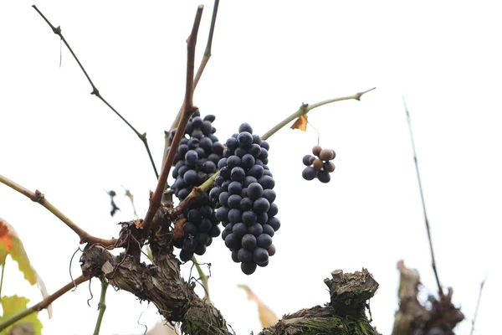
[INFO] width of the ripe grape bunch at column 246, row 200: 6.4 cm
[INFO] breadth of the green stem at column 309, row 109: 0.8 cm
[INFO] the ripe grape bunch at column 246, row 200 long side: 14.8 cm
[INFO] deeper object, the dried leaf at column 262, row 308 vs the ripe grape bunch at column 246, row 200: the dried leaf
